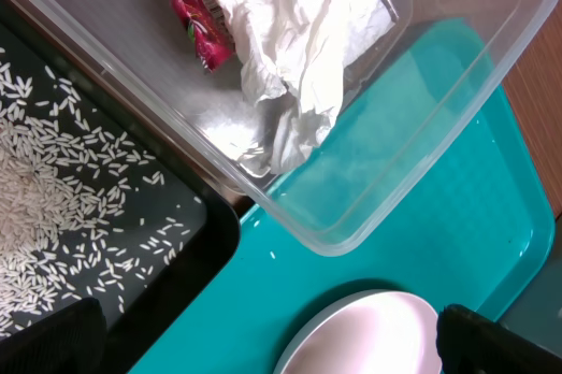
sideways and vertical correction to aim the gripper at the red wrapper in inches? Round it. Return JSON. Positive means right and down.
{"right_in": -1, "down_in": -3}
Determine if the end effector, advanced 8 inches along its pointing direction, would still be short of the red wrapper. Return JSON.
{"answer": false}
